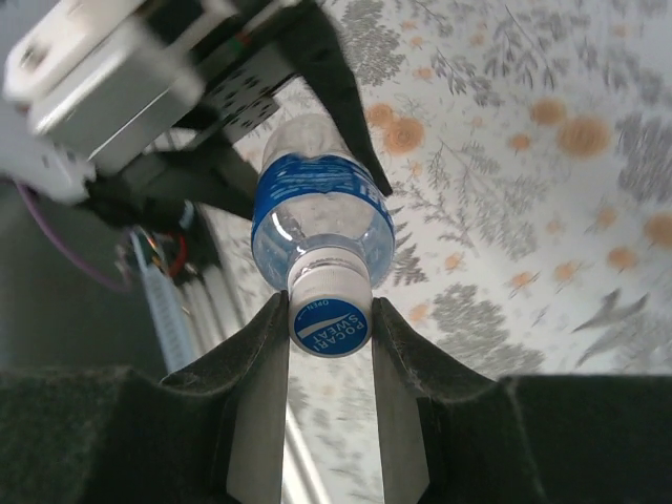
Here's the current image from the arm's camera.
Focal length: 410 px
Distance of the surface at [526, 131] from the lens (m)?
0.397m

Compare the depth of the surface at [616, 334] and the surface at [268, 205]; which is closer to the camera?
the surface at [268, 205]

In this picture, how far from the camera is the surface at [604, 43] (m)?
0.388m

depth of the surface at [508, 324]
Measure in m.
0.359m

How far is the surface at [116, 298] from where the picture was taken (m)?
0.576m

